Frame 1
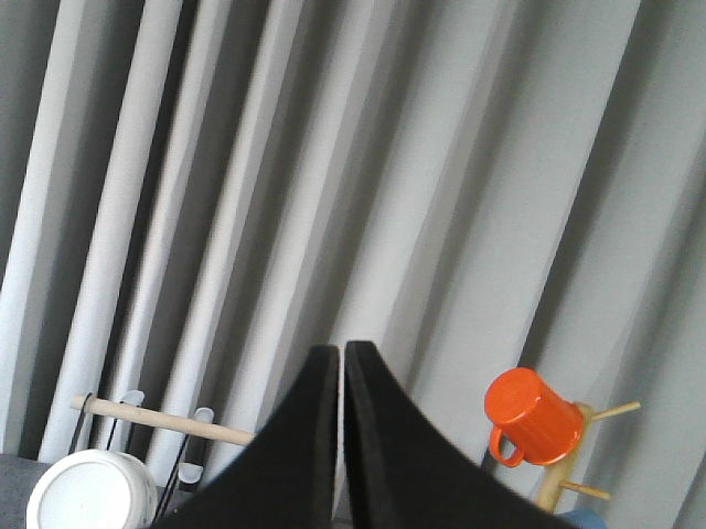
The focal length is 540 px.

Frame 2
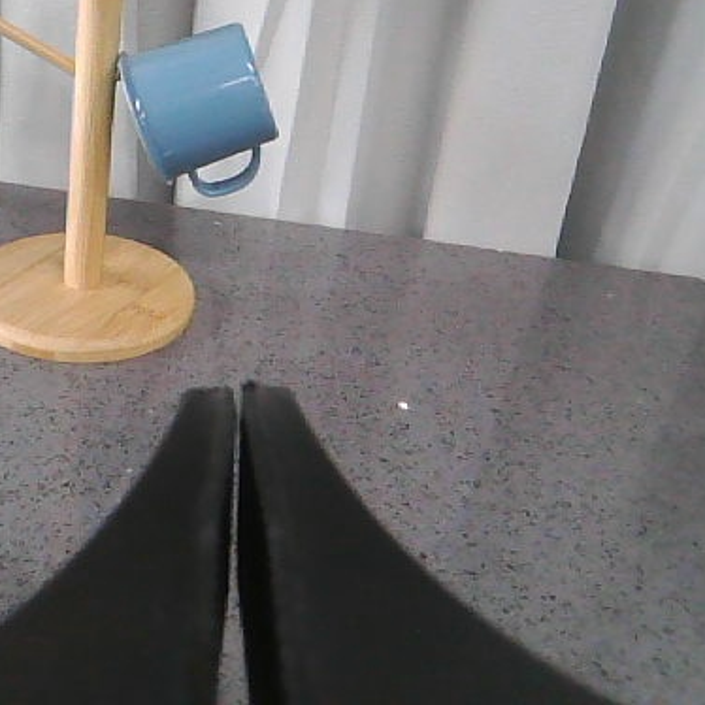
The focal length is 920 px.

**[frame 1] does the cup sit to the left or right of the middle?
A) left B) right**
B)

